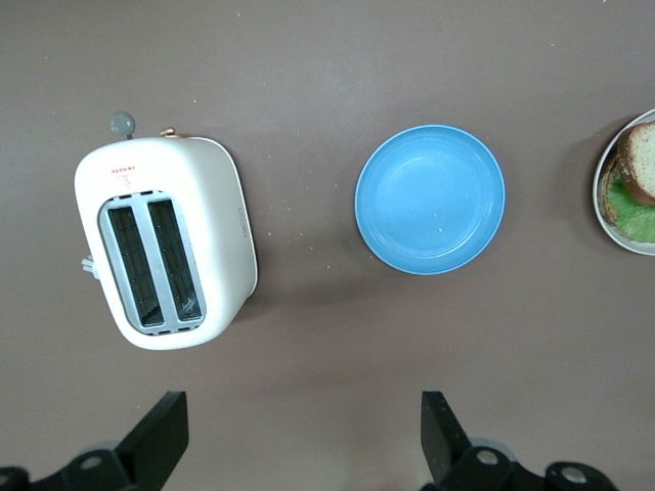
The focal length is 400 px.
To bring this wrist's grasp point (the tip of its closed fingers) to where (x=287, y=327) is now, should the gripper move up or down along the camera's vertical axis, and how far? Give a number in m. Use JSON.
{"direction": "down", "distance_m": 0.054}

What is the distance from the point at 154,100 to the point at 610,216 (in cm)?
62.5

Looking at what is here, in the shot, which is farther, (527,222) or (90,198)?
(527,222)

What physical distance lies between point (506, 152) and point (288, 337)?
1.323 ft

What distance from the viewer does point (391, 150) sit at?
0.520m

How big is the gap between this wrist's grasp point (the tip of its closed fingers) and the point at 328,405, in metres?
0.497

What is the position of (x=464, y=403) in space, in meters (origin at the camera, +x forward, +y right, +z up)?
(0.622, 0.210, -0.243)

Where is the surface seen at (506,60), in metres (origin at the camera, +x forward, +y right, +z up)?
(0.502, 0.224, 0.241)

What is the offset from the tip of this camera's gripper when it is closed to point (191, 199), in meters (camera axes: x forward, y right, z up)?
(0.225, -0.126, 0.111)

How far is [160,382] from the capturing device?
61.8 centimetres

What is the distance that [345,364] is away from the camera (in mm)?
608

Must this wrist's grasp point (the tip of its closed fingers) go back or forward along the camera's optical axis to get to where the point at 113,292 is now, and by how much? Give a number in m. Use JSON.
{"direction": "forward", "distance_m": 0.248}

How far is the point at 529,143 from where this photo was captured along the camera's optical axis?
52.7cm

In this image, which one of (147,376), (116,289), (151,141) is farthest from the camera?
(147,376)

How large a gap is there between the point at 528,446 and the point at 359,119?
581mm

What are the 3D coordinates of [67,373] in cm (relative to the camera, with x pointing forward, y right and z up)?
(61.6, -41.3, -19.5)

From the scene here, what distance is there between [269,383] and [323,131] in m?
0.386

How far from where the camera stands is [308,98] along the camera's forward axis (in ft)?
1.691

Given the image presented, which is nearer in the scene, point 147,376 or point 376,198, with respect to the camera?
point 376,198

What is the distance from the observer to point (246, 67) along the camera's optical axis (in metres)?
0.507

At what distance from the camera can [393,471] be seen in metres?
0.655

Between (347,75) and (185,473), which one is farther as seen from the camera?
(185,473)

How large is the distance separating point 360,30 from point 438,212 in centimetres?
25.5

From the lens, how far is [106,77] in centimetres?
51.0

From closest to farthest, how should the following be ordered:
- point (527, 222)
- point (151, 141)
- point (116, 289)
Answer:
point (151, 141) < point (116, 289) < point (527, 222)

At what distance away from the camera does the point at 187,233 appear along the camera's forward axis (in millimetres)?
395

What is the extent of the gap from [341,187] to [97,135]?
1.098 ft
